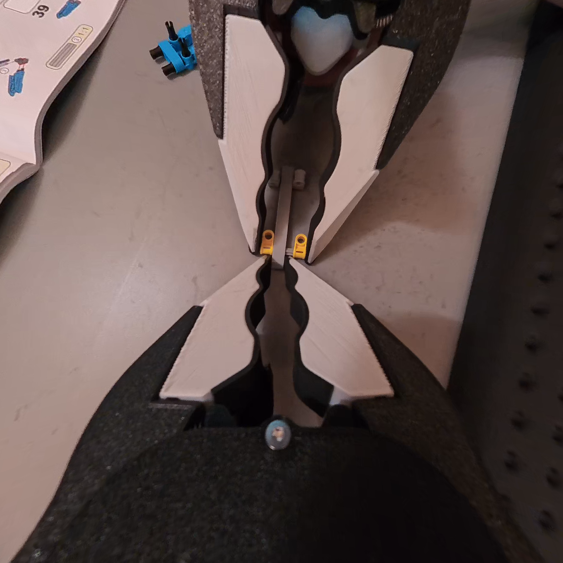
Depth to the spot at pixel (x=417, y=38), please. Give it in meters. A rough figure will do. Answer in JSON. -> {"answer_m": 0.08}
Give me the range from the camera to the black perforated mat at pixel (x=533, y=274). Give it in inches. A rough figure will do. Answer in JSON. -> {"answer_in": 6}
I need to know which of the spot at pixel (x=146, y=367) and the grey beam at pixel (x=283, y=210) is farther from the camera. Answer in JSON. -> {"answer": "grey beam at pixel (x=283, y=210)"}
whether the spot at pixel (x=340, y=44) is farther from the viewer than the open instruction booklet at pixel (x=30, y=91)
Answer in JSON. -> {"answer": false}
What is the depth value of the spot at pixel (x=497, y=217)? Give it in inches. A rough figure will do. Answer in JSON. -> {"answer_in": 6}
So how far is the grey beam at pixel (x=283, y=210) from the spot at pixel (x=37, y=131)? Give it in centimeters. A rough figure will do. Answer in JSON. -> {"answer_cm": 16}
